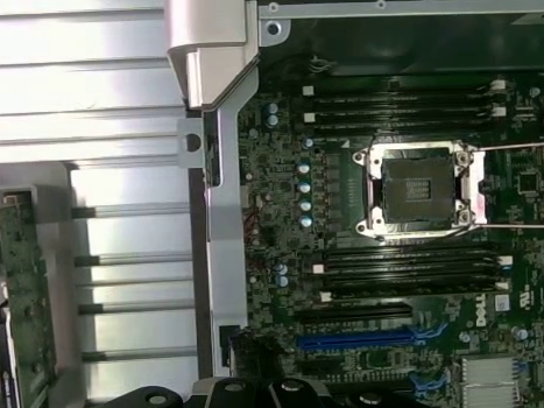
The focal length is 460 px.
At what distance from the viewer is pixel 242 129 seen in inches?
14.07

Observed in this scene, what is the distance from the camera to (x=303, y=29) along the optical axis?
0.227 metres

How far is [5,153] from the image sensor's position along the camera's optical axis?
1.165 ft

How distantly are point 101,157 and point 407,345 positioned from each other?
0.290 m

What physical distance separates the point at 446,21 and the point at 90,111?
267 mm

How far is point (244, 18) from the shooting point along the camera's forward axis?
20.7 cm

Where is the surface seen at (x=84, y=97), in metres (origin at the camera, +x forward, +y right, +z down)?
(0.361, -0.152, -0.087)

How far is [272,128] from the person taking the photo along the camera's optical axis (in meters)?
0.360

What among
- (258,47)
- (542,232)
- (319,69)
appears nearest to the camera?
(258,47)

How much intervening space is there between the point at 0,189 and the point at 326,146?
244mm

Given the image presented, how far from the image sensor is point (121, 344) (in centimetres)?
36.9

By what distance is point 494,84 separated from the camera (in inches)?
14.39

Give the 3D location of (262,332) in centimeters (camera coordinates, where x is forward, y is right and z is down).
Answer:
(36.3, -0.8, 10.2)

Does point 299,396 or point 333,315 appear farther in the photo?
point 333,315

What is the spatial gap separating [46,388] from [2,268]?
0.341ft

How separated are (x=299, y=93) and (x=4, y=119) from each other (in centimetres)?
23.9

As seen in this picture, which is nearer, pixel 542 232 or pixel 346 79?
pixel 346 79

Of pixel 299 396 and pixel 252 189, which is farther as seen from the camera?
pixel 252 189

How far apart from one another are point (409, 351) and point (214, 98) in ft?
0.895

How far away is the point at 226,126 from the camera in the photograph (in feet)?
0.732

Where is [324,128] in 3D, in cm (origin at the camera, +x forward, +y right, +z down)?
(36.1, 4.0, -5.8)

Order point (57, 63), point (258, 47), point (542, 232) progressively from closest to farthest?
point (258, 47) → point (57, 63) → point (542, 232)

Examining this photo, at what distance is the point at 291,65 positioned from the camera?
31.6cm
